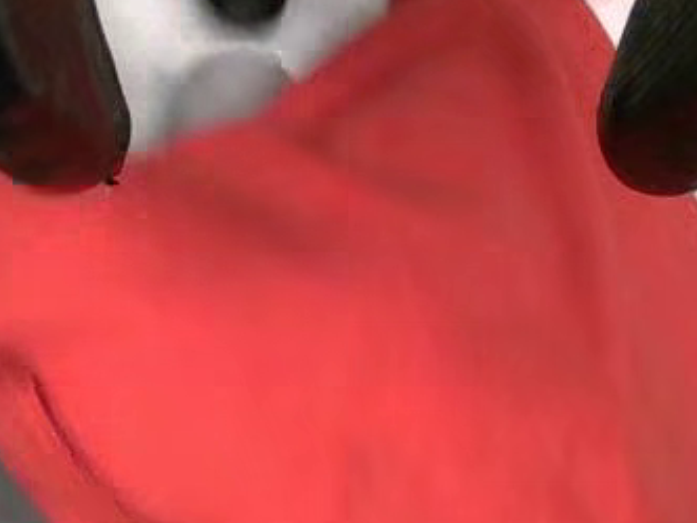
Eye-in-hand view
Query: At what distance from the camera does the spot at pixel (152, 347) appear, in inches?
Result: 7.2 inches.
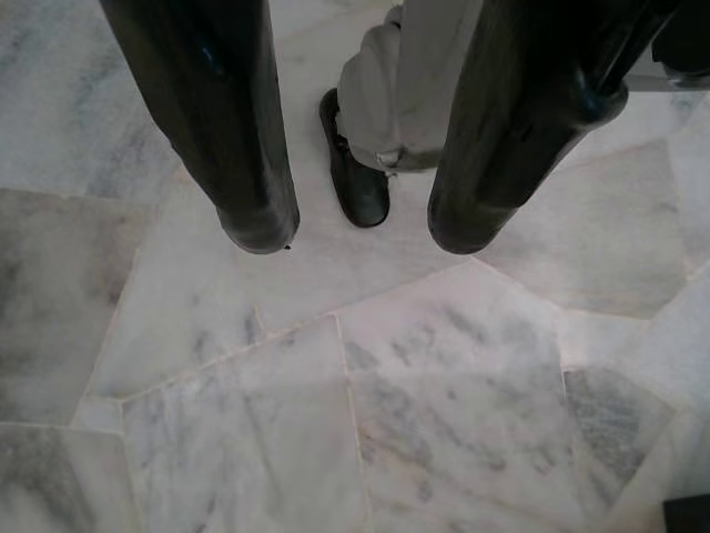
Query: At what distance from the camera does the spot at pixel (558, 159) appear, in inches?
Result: 2.6 inches.
